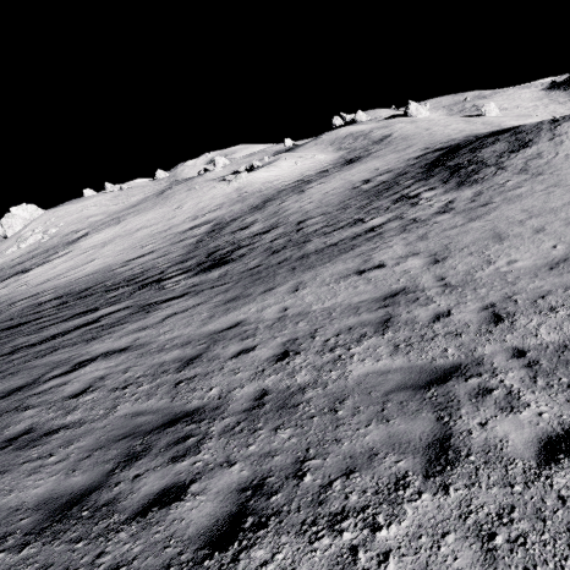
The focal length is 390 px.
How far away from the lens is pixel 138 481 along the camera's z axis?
185 inches

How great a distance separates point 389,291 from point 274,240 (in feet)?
37.5

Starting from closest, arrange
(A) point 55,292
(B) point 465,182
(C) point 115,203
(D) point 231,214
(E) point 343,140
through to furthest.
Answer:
(B) point 465,182, (A) point 55,292, (D) point 231,214, (C) point 115,203, (E) point 343,140

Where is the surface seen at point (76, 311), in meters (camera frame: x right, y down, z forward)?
(-8.57, 1.13, 17.18)

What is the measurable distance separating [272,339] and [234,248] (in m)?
13.4

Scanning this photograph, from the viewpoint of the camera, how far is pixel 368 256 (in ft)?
42.1

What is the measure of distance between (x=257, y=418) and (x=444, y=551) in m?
3.16

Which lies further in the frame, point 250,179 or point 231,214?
point 250,179

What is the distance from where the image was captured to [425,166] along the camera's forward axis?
2514 centimetres

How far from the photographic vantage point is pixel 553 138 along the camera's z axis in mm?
20404

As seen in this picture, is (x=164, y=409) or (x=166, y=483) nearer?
(x=166, y=483)

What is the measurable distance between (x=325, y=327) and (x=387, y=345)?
1.77 m

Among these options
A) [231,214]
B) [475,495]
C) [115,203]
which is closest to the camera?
[475,495]

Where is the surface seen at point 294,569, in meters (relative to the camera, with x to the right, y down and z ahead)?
(0.08, 2.21, 2.96)

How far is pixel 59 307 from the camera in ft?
62.5

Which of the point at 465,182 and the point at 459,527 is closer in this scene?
the point at 459,527

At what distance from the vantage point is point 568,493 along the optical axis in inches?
123

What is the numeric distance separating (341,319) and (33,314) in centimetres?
1633

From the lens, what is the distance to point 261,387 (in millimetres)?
6640

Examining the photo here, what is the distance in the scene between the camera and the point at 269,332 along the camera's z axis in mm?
9039

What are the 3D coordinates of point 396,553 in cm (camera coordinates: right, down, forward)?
(88, 210, 291)

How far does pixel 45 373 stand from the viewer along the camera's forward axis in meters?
9.91

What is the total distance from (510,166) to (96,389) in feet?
64.6
